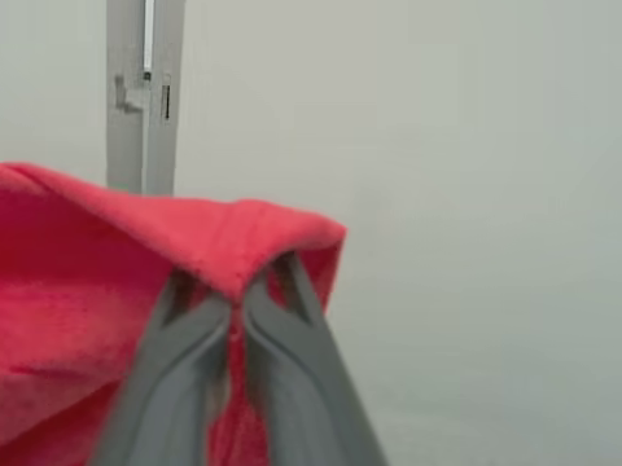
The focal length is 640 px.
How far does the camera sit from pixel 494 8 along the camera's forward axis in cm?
57.5

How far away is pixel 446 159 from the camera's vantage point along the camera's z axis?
2.084 feet

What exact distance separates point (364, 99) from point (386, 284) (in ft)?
0.66

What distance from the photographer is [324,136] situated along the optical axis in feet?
2.07

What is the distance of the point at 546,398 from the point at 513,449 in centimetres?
36.7

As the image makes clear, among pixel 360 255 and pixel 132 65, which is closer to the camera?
pixel 132 65

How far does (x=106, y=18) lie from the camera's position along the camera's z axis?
0.60 m

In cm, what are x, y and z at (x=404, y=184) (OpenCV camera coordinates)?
(9.0, -4.9, 64.8)

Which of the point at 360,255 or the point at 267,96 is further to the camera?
the point at 360,255

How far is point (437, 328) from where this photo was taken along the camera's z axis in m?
0.71

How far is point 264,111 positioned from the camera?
0.62 metres

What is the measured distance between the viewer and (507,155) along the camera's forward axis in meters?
0.63

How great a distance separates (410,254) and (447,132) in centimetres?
13.2

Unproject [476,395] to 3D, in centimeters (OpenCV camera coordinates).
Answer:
(17.5, 17.4, 74.6)

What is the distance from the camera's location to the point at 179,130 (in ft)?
2.10

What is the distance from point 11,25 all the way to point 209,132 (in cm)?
23.5

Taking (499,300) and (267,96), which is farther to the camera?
(499,300)

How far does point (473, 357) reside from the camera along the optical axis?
2.387ft

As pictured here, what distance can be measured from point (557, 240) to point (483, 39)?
0.21 metres

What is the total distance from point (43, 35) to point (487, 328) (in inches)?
21.70

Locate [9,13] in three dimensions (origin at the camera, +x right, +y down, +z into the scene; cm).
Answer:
(-30.6, -22.4, 60.2)
